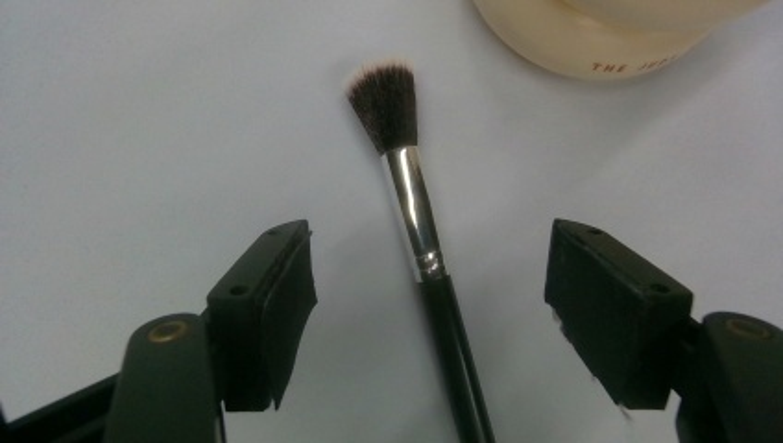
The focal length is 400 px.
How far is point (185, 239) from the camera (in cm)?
13.7
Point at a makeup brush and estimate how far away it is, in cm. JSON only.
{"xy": [381, 95], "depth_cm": 13.4}
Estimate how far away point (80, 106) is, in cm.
13.7
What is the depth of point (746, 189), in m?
0.159
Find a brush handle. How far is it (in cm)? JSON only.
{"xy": [458, 368], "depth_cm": 13.4}
